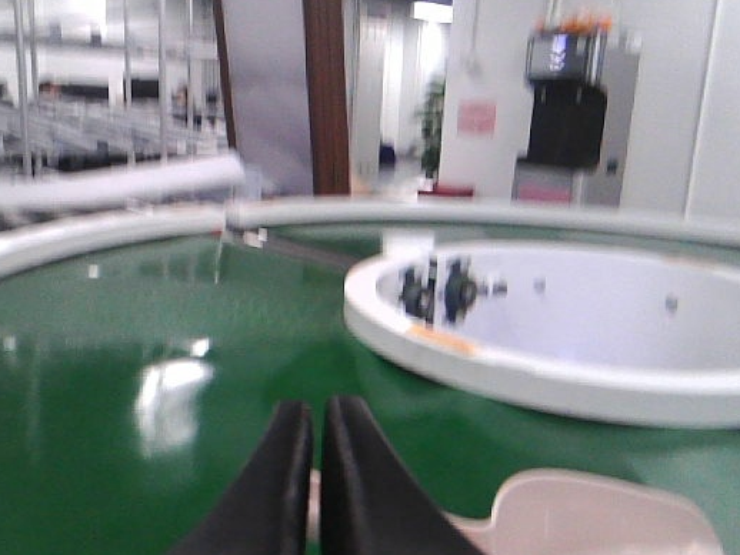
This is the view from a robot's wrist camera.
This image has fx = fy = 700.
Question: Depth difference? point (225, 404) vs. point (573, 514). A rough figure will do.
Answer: About 7 in.

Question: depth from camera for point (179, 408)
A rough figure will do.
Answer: About 23 in.

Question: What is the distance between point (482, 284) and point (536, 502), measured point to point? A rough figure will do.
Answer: About 29 in.

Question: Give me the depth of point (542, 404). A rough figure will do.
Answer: About 25 in.

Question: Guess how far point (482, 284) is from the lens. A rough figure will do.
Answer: About 45 in.

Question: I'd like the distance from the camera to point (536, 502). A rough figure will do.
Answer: About 16 in.

